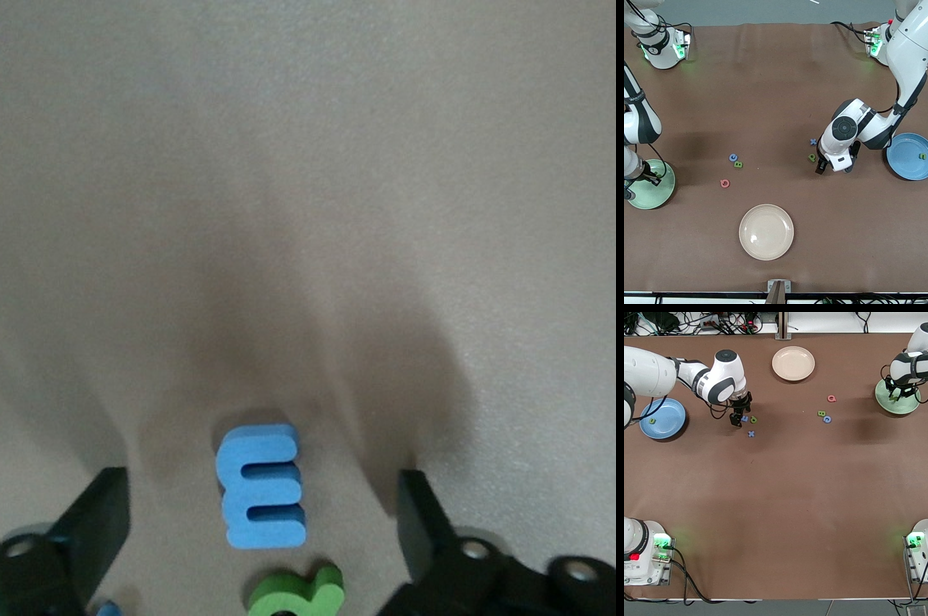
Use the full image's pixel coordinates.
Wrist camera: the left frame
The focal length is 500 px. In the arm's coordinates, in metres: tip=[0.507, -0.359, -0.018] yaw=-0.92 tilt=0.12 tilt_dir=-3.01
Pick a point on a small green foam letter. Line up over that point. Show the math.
Small green foam letter: pixel (298, 593)
Where the gripper would land: (263, 501)
Offset right in the picture ≈ 0.011 m
Offset up in the picture ≈ -0.021 m
Picture right, in the arm's axes = (cos(yaw), sin(yaw)) = (cos(-0.92), sin(-0.92)) = (0.606, -0.796)
Picture up, in the arm's axes = (-sin(yaw), cos(yaw)) = (0.796, 0.606)
Move = offset right · picture right + offset up · picture up = 0.011 · (0.606, -0.796) + (-0.021) · (0.796, 0.606) = (-0.010, -0.021) m
Target = tip + move = (0.507, -0.359) + (-0.010, -0.021) = (0.497, -0.380) m
Length of the move = √((-0.010)² + (-0.021)²) = 0.023 m
Lined up before the move (within 0.02 m)? 0.023 ≥ 0.02, so no
